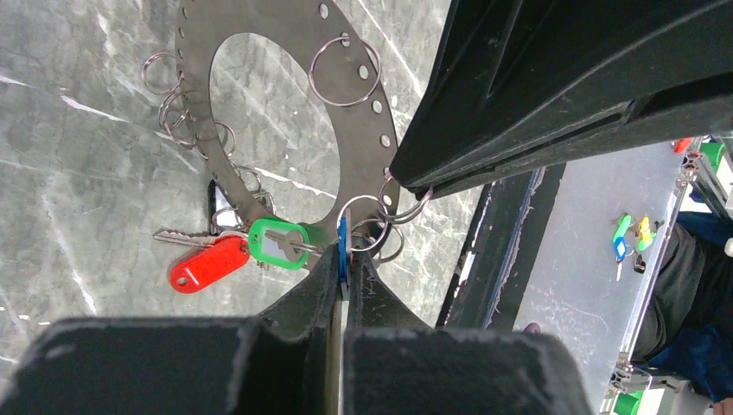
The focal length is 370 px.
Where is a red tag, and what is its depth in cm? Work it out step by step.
Location: (222, 258)
Endpoints: (201, 251), (218, 279)
Size in pixels = √((218 − 201)² + (279 − 251)²) = 33 px
Physical size ≈ 2.0 cm
Distance = focal length × physical size ÷ size in pixels = 370 × 2.0 ÷ 33 = 22.4 cm
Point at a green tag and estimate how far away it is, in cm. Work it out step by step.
Location: (276, 233)
Endpoints: (273, 264), (284, 222)
Size in pixels = √((284 − 273)² + (264 − 222)²) = 43 px
Physical size ≈ 2.0 cm
Distance = focal length × physical size ÷ size in pixels = 370 × 2.0 ÷ 43 = 17.2 cm
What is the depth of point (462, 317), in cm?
38.1
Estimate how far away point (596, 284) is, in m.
0.553
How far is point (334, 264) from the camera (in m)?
0.118
